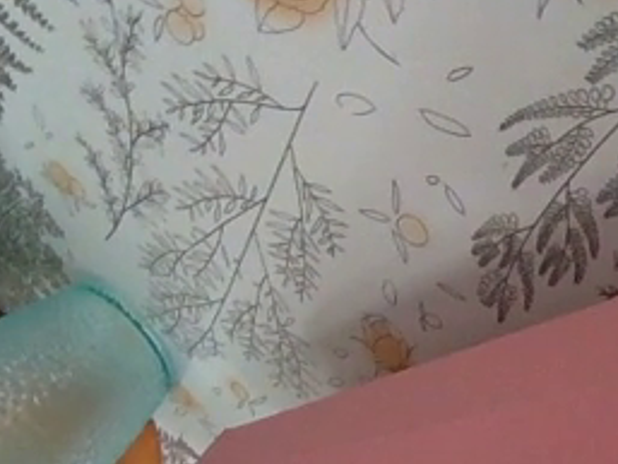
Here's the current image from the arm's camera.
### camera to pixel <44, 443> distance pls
12.4 inches

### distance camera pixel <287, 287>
11.2 inches

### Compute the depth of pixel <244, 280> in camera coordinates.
11.7 inches

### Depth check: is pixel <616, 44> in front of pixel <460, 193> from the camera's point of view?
Yes

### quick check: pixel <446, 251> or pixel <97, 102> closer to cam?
Pixel <446, 251>

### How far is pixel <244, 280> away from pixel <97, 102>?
2.6 inches

